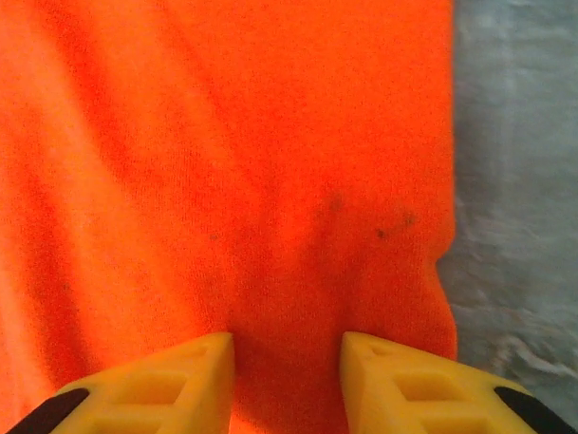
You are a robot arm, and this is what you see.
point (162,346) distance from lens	4 in
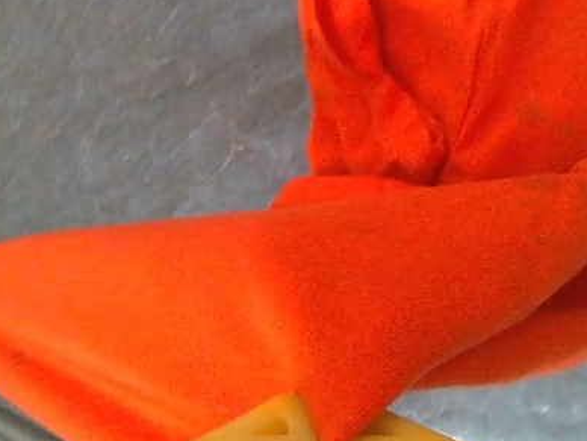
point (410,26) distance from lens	10 in
